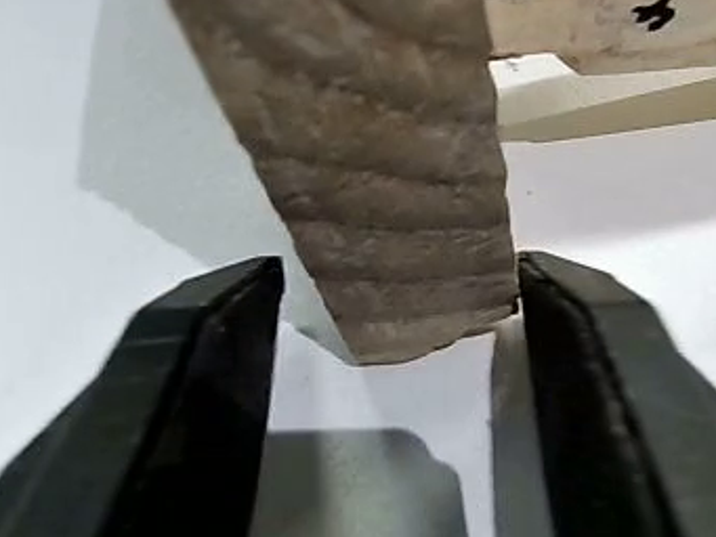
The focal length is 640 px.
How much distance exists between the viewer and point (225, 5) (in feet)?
0.188

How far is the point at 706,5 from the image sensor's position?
0.102m

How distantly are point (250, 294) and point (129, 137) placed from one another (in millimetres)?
72

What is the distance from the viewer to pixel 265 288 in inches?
3.75

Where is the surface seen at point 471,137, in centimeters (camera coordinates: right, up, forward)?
(1.3, 1.5, 7.3)

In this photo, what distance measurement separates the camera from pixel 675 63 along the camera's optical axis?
110 mm

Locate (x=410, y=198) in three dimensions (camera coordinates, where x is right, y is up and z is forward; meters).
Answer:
(0.007, 0.009, 0.078)

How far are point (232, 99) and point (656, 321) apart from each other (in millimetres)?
54

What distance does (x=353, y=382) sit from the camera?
102mm

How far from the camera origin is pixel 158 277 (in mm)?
118

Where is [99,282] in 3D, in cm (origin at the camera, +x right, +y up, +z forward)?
(-4.7, -0.2, 11.7)

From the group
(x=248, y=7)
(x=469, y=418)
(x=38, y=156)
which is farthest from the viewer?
(x=38, y=156)

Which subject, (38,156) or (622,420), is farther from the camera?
(38,156)

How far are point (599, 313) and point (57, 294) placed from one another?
9.2 centimetres

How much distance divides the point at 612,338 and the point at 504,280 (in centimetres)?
2.7

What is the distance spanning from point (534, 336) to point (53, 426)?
0.206ft

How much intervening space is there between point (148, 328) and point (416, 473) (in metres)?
0.043

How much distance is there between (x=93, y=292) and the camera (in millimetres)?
116

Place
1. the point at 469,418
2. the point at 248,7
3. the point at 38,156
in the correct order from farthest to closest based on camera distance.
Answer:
the point at 38,156
the point at 469,418
the point at 248,7

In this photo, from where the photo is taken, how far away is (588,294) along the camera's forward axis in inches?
3.15

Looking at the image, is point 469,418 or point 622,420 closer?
point 622,420

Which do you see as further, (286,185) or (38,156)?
(38,156)

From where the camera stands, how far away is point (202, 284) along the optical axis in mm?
90
